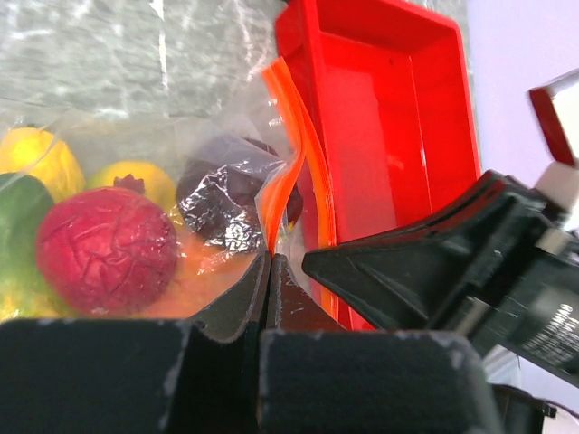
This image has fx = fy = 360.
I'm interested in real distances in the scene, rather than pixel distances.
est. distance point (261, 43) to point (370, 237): 27.9 cm.
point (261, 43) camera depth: 38.6 cm.
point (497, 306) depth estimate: 15.8 cm.
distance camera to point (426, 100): 53.0 cm.
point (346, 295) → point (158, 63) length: 26.4 cm.
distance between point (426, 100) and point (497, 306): 44.6 cm.
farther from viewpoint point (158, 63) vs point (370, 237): Point (158, 63).
